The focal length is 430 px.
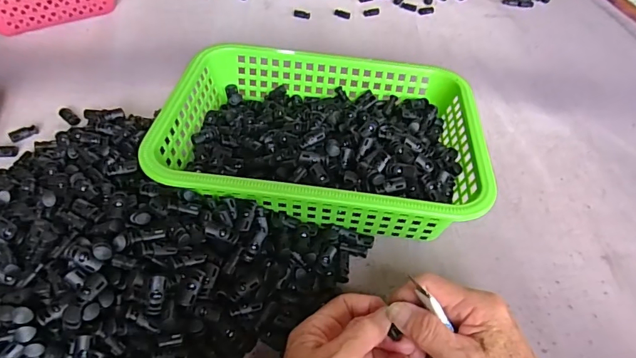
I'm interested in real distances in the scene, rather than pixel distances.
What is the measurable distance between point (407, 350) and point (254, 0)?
66.6 centimetres

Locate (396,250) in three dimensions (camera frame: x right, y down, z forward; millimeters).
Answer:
(73, 67, 398)

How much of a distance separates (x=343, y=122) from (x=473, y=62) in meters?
0.328

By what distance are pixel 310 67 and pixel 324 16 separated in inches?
11.61

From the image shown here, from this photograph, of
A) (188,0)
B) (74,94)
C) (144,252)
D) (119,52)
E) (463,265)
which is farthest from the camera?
(188,0)

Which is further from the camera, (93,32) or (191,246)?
(93,32)

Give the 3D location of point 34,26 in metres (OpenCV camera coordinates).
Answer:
(-0.418, -0.224, 0.630)

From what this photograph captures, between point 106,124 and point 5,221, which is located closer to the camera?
point 5,221

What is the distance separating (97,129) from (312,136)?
221mm

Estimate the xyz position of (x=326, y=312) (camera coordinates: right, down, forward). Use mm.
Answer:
(6, 94, 301)

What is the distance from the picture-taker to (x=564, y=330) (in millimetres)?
350

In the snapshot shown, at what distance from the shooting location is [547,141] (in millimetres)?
531

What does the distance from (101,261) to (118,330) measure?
2.01 inches

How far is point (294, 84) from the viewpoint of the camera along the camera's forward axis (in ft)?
1.641

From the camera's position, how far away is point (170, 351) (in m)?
0.303

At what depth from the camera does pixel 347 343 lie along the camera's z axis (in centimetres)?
25.9

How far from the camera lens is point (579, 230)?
17.03 inches

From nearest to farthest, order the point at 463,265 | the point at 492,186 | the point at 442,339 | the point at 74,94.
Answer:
the point at 442,339 → the point at 492,186 → the point at 463,265 → the point at 74,94

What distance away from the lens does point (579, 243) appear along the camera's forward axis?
42.0 centimetres

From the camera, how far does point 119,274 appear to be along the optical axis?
30.9cm

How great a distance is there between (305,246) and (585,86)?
1.709 feet

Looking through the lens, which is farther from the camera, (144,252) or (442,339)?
(144,252)

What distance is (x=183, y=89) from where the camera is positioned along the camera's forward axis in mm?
422
